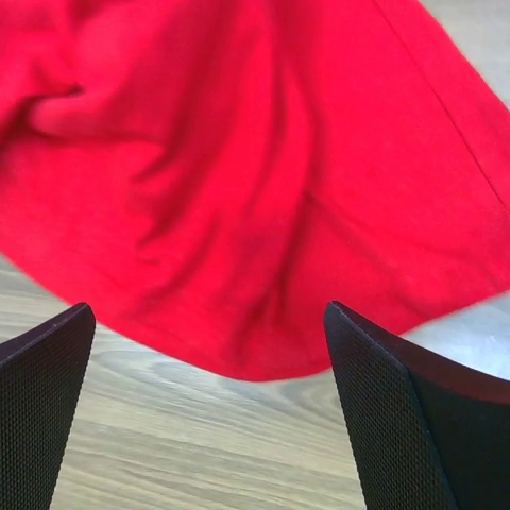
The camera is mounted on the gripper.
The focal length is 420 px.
- forward fingertip travel left to the cloth at pixel (209, 169): 10.6 centimetres
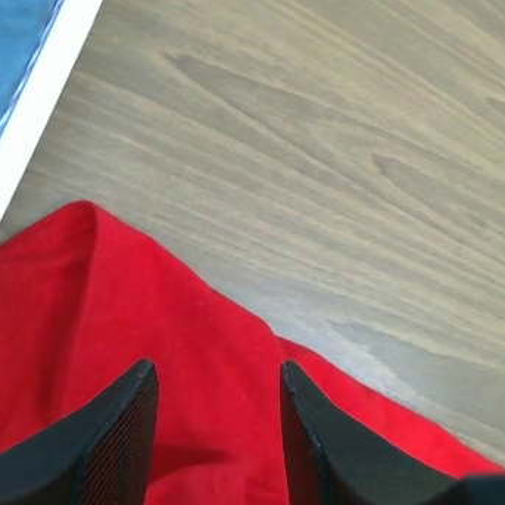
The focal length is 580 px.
- forward fingertip travel left to the red cloth at pixel (80, 296): 8.1 centimetres
